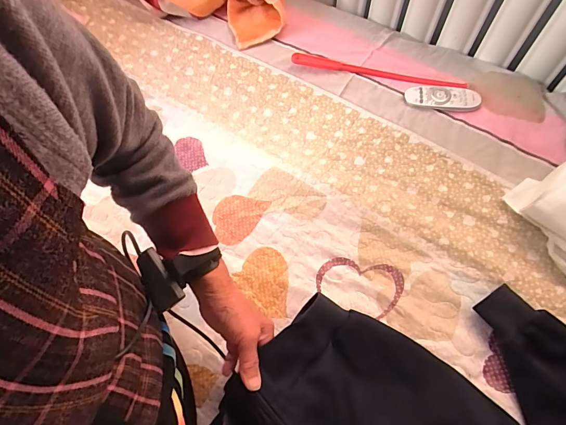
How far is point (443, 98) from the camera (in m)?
0.638
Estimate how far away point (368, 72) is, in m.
0.673
